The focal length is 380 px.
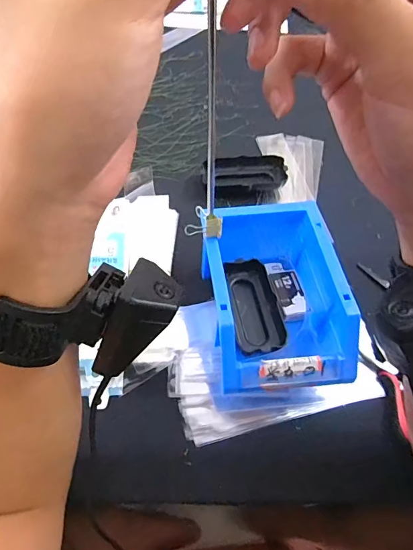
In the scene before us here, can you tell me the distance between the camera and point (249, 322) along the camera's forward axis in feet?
1.370

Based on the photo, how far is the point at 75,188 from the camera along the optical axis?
0.133m

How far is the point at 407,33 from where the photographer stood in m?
0.133

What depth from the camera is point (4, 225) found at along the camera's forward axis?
0.420 ft

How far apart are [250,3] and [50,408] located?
215mm

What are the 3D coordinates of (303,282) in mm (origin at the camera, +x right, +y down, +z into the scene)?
(104, 9, 428)

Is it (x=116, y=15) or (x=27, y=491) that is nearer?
(x=116, y=15)

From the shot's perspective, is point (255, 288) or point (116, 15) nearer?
point (116, 15)

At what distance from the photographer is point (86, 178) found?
0.132 metres

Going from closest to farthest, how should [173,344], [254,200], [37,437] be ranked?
[37,437], [173,344], [254,200]

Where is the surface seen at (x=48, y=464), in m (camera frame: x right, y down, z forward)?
(-0.106, 0.127, 0.243)

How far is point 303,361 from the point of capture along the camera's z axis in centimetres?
35.6

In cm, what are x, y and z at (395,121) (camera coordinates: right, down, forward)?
(6.9, -5.6, 15.2)

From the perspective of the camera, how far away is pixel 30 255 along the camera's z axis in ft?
0.467

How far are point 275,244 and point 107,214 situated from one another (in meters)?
0.199

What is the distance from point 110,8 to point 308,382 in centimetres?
32.9

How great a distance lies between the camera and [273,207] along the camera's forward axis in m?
0.434

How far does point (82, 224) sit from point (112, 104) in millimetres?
58

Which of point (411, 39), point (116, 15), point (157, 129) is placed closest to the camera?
point (116, 15)

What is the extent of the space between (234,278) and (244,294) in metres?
0.022

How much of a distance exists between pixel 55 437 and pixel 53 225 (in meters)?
0.162

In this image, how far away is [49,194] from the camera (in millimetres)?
128

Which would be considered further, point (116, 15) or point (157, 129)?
point (157, 129)
